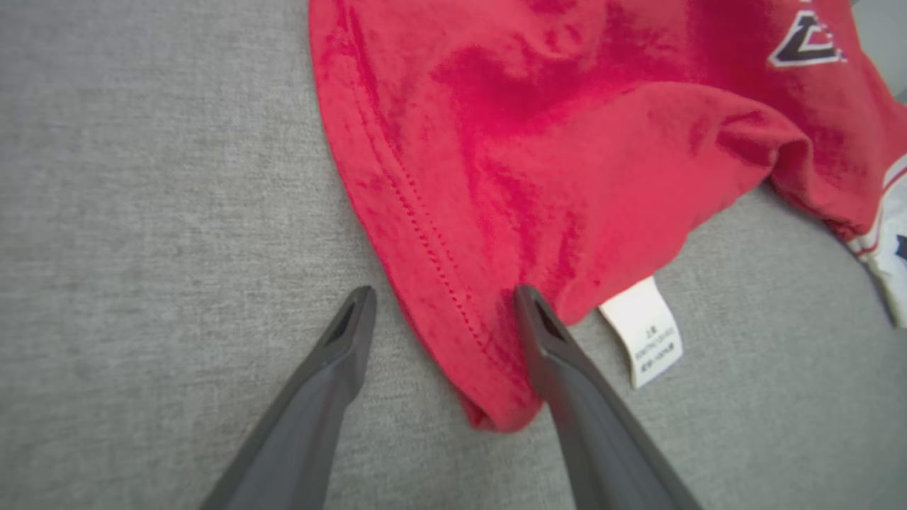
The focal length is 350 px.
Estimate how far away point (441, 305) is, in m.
0.096
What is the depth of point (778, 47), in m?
0.146
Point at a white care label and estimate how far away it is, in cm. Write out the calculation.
Location: (644, 330)
Opposite edges: (626, 290), (662, 372)
Size in pixels = √((662 - 626)² + (372 - 290)²) = 90 px
Real size ≈ 3.0 cm
Distance from the camera = focal length × real size / size in pixels = 350 × 3.0 / 90 = 11.7 cm
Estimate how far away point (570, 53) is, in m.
0.122
